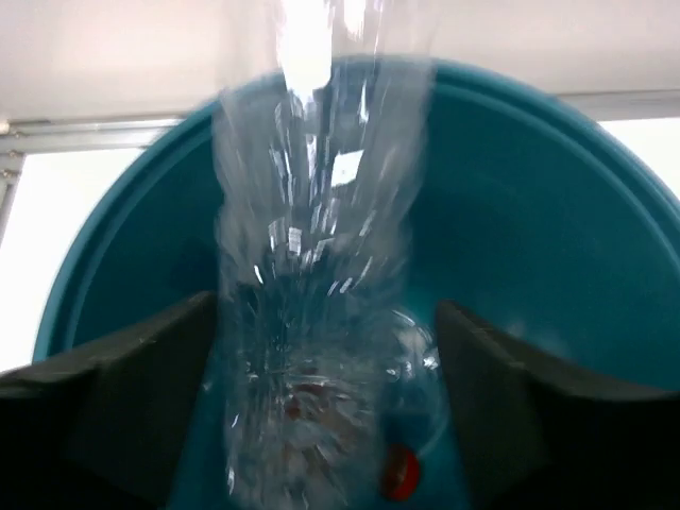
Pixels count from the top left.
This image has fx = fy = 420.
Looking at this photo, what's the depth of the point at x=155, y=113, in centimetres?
53.4 cm
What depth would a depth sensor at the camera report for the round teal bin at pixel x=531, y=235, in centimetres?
21.4 cm
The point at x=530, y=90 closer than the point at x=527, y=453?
nope
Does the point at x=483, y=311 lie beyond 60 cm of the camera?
nope
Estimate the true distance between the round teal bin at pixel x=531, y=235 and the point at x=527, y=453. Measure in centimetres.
16.5 cm
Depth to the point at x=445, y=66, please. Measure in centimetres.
18.5 cm
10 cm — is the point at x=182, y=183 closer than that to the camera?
nope
